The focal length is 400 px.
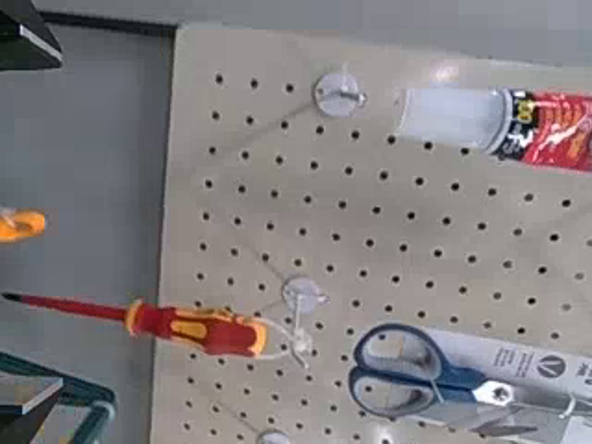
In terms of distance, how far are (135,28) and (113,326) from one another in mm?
303

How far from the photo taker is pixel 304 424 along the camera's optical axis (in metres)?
0.404

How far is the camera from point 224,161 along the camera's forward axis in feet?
1.114

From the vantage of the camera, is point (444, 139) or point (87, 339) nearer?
point (444, 139)

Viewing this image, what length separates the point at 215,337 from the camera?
0.271m

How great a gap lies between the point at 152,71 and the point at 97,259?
20.1cm

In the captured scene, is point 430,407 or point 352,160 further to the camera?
point 352,160

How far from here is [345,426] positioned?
402mm

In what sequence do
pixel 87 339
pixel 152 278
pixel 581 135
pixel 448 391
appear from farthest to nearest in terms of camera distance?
pixel 87 339 > pixel 152 278 > pixel 448 391 > pixel 581 135

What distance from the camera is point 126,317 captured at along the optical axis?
278 mm

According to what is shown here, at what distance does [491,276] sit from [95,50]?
1.319 feet

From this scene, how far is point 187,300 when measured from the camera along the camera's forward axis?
1.227ft

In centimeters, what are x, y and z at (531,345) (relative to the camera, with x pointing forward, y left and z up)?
(37.1, -20.8, -11.0)

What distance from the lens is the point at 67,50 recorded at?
0.350 metres

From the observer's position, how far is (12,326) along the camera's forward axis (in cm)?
43.5

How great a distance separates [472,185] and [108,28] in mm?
326

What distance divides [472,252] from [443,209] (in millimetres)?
46

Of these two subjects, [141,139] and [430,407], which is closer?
[430,407]

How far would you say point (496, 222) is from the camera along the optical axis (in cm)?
34.4

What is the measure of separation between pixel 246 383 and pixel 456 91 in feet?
1.039

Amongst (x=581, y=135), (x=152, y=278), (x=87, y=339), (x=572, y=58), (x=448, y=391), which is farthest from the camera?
(x=87, y=339)

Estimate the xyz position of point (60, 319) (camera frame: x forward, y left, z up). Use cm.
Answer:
(42.8, 26.6, -11.0)

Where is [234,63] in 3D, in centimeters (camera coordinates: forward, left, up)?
(32.0, 5.0, 12.7)
